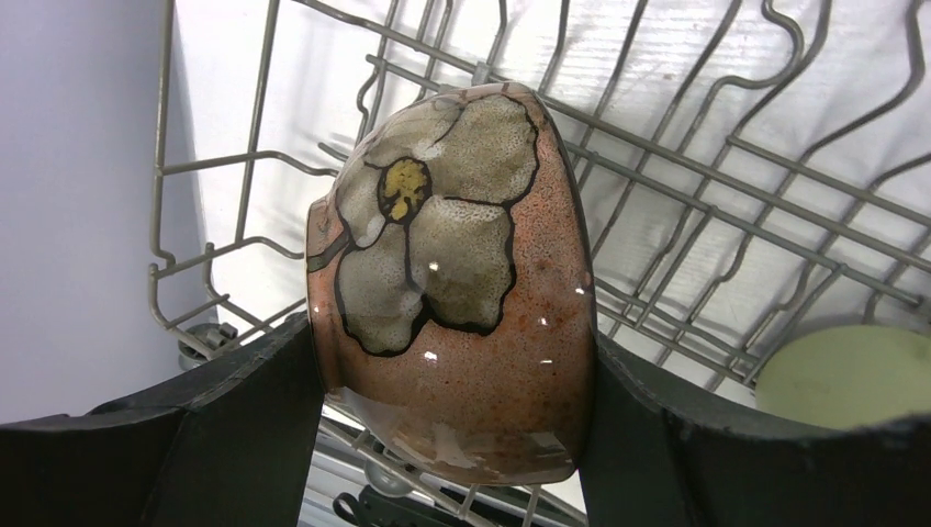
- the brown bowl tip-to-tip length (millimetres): 101
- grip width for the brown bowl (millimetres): 69
